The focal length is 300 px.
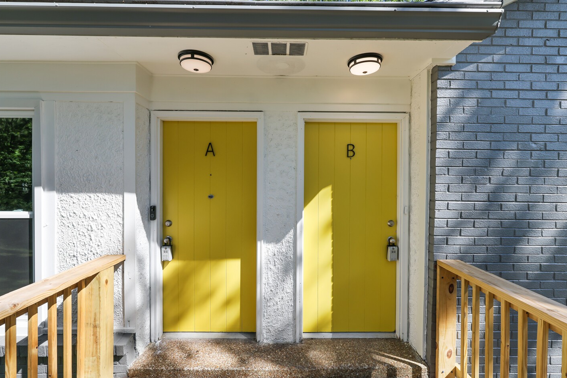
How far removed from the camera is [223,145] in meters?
2.62

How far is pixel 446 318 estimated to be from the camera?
82.3 inches

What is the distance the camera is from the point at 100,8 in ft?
5.57

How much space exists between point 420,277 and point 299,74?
188 centimetres

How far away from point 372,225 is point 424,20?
1.57 m

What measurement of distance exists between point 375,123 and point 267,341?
2065 millimetres

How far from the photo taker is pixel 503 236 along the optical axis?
2.14 m

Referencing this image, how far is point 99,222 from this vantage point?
7.60 feet

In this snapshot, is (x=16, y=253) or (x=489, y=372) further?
(x=16, y=253)

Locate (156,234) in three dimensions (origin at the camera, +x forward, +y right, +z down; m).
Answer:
(2.55, -1.06, 0.38)

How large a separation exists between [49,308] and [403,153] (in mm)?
2627

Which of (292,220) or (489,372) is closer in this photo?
(489,372)

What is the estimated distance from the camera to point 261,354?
2.38 metres

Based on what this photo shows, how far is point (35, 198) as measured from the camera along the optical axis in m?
2.30

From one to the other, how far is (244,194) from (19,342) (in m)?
1.91

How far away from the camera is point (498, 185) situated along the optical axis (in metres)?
2.13

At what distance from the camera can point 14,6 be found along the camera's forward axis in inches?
66.4

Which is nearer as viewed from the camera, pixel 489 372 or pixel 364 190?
pixel 489 372

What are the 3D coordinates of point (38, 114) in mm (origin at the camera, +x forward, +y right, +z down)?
(2313, -1853, -566)

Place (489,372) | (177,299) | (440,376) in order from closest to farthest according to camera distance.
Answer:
(489,372), (440,376), (177,299)

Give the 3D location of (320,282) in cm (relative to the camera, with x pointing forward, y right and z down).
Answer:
(263, 32, 81)

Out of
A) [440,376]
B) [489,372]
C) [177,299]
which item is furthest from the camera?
[177,299]

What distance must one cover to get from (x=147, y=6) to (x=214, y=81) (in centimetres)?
83
